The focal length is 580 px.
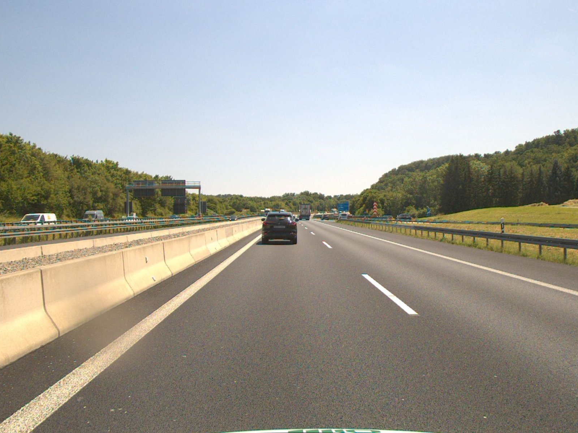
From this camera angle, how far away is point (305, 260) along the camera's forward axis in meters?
18.9

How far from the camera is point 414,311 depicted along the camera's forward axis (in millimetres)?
9143

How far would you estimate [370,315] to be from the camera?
883 cm

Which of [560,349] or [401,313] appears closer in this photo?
[560,349]

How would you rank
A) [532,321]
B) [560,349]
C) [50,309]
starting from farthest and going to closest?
[532,321]
[50,309]
[560,349]

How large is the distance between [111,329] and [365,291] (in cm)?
550

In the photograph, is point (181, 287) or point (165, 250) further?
point (165, 250)

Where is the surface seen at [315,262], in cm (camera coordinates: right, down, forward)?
(81, 137, 1811)

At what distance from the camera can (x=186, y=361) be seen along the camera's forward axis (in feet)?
19.9

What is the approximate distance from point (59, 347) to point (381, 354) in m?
3.61

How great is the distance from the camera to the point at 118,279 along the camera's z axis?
1018 centimetres

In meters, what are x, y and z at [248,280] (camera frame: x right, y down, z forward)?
(-0.93, 1.41, 13.42)

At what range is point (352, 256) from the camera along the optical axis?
2069 cm

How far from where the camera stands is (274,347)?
22.1ft

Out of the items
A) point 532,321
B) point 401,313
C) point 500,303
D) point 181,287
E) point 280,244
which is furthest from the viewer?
point 280,244

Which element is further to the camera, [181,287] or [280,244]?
[280,244]

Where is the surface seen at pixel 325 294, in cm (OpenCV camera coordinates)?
(69, 142, 1106)

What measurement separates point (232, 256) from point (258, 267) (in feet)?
12.6

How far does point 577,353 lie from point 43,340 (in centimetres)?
599

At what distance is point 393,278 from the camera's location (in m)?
13.7

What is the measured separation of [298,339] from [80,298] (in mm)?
3271

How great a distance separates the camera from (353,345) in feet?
22.2

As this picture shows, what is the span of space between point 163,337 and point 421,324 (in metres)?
3.52
